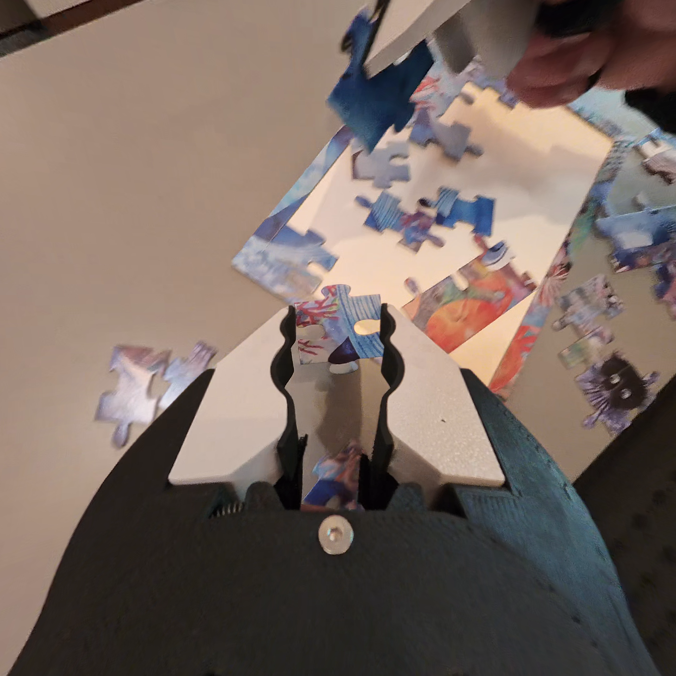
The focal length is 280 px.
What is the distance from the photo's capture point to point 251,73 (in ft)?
0.759

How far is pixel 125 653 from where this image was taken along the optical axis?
0.038 metres

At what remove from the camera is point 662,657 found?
6.34 inches

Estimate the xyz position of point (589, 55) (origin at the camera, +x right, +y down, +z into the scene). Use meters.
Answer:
(0.129, -0.144, 0.145)

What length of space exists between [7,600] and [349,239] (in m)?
0.293

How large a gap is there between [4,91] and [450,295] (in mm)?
362

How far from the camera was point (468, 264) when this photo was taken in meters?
0.218

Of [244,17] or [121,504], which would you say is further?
[244,17]

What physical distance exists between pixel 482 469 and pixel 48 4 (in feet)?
1.397

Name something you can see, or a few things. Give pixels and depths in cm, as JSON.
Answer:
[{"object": "puzzle tray", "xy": [294, 221], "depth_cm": 21.1}]

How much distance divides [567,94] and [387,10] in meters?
0.130

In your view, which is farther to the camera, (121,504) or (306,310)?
(306,310)

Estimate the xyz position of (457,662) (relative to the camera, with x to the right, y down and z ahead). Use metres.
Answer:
(0.016, 0.042, 0.037)

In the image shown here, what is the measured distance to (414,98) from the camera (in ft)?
0.788

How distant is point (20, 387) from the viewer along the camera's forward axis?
0.174 meters

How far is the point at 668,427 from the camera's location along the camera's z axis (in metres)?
0.194

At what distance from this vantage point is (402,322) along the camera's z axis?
11.6 cm

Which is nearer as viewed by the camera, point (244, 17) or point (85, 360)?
point (85, 360)
